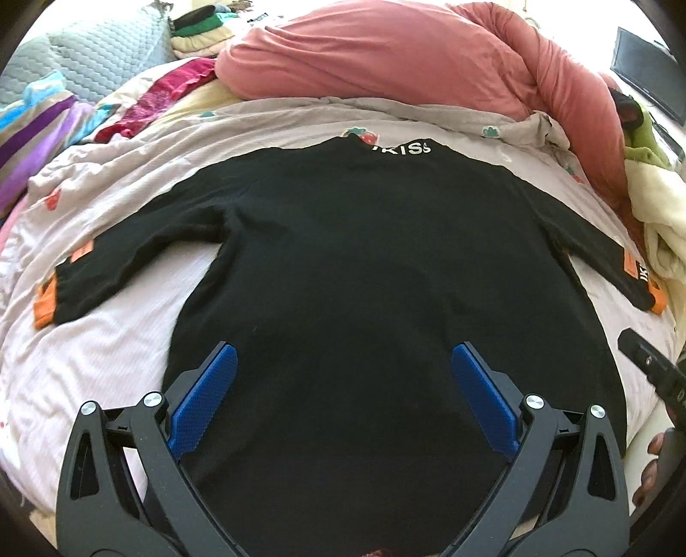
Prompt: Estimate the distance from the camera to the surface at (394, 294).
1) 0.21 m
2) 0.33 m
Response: 1

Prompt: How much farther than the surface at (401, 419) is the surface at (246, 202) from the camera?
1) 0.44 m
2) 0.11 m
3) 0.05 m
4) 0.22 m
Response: 2

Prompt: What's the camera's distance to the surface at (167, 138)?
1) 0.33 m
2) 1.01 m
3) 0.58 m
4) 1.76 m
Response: 1

